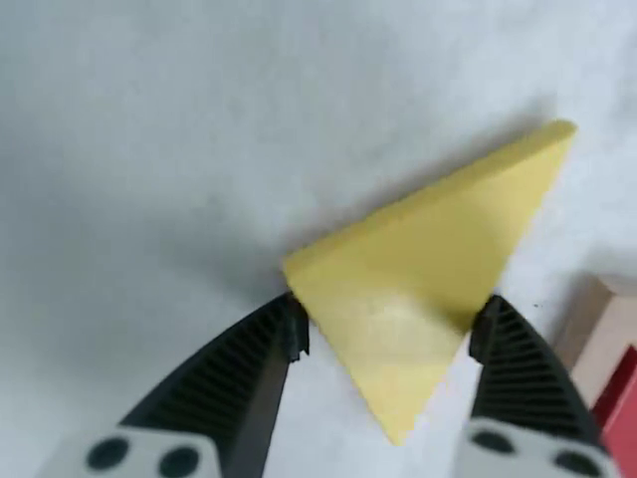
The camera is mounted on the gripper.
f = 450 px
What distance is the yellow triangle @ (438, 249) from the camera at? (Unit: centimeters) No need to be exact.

Depth: 11 centimeters.

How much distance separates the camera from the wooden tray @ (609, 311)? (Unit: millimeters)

Roughly 114 millimeters from the viewpoint.

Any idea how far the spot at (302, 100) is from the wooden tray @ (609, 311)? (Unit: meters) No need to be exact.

About 0.09 meters apart.

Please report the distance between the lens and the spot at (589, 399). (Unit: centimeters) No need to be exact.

Maybe 13 centimeters.

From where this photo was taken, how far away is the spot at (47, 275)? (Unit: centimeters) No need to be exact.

Roughly 12 centimeters.

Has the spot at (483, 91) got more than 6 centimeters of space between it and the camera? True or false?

true

